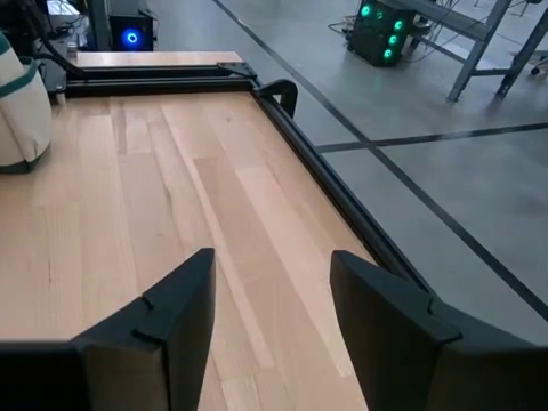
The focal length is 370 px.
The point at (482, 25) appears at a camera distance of 2.86 metres.
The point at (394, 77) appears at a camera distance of 3.32 metres.
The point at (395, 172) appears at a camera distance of 2.14 metres.
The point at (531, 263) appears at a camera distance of 1.76 metres.
